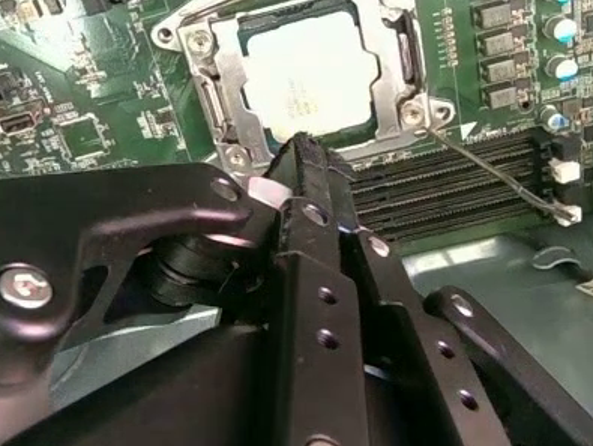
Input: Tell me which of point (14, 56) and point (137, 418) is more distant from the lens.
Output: point (14, 56)
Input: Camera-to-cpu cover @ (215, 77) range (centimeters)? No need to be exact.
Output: 22 cm
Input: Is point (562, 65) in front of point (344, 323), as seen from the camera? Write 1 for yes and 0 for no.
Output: 0
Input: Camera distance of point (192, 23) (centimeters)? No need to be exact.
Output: 21 cm
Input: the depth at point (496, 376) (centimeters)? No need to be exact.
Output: 11 cm
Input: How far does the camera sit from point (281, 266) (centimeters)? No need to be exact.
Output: 10 cm
